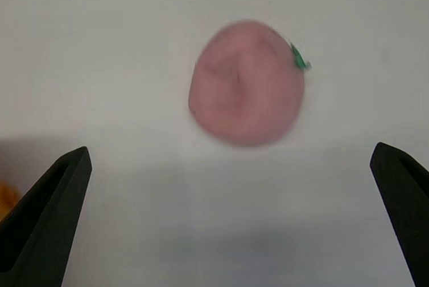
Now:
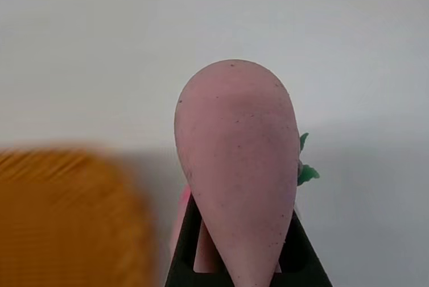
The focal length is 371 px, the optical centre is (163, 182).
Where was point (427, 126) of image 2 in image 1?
[334, 90]
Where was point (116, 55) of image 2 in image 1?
[20, 1]
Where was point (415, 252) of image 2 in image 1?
[326, 216]
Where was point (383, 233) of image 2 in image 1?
[296, 197]
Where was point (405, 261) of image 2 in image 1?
[318, 225]
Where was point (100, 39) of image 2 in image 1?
out of view
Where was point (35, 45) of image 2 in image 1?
out of view
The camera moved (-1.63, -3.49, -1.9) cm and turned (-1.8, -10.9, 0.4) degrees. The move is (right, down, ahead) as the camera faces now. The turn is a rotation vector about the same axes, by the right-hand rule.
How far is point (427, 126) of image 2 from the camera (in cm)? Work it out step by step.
In image 1: (334, 90)
Lens distortion: too large to triangulate
Estimated depth ≈ 24.4 cm
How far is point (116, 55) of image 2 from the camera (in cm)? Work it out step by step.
In image 1: (20, 1)
Lens distortion: too large to triangulate
Estimated depth ≈ 26.8 cm
